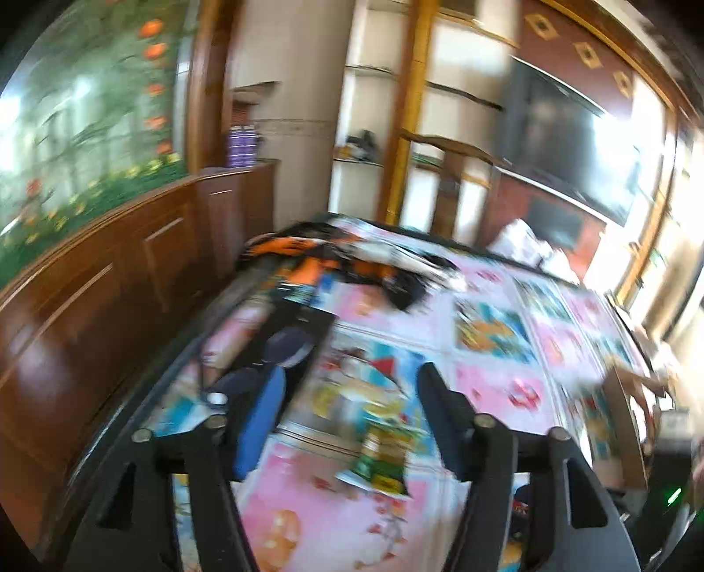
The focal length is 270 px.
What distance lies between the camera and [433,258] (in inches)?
16.80

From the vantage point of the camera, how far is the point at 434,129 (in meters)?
1.22

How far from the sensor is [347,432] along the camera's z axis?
206mm

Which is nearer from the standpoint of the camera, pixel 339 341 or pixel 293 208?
pixel 339 341

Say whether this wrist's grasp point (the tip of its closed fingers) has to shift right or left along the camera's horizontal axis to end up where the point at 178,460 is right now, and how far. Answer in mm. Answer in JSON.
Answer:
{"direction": "left", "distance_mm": 51}

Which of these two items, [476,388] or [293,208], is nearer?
[476,388]

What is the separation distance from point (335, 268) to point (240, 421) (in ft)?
1.11

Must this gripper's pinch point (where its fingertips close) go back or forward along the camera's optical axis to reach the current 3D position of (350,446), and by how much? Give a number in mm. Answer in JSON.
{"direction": "forward", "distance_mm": 64}

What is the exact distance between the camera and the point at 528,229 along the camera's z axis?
1.34 metres

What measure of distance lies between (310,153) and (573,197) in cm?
163.1

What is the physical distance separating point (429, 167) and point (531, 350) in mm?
1265

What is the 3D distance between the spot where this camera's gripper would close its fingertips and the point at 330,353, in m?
0.15

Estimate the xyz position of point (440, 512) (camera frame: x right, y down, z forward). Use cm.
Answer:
(6.9, 16.5, 14.9)

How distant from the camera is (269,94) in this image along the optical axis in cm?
121.7

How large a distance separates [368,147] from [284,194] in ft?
2.02

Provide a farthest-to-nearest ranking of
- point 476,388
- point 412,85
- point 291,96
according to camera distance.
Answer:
point 291,96
point 412,85
point 476,388

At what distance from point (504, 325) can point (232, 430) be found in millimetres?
387

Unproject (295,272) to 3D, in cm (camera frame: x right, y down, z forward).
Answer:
(-7.6, -3.3, 36.7)

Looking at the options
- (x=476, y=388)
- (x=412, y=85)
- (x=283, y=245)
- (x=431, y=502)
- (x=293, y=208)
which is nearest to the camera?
(x=431, y=502)

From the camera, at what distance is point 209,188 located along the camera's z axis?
105.7 cm

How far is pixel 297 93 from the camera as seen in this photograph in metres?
1.22

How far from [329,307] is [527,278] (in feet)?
1.49

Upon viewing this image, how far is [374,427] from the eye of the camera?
0.21 meters

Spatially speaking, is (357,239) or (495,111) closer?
(357,239)

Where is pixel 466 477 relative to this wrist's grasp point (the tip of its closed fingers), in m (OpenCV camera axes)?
(0.032, 0.015, -0.073)

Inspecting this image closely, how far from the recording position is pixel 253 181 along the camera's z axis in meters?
1.25

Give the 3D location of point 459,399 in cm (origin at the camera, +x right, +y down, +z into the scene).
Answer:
(3.9, 3.7, 8.6)
